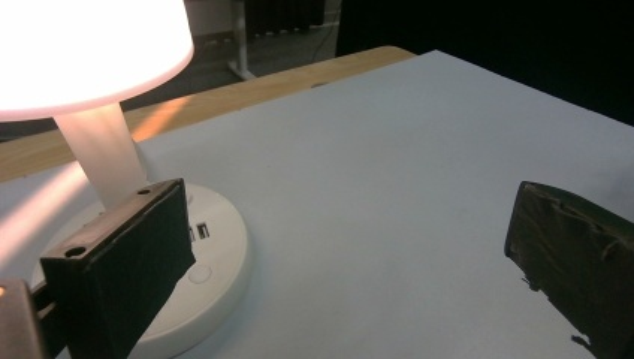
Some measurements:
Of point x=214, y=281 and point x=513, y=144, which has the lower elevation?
Point x=513, y=144 is lower.

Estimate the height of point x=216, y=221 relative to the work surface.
Its height is 2.8 centimeters.

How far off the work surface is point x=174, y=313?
It's 2.8 centimeters up.

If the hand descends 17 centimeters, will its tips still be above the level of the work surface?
no

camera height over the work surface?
The camera is at 19.4 centimeters.

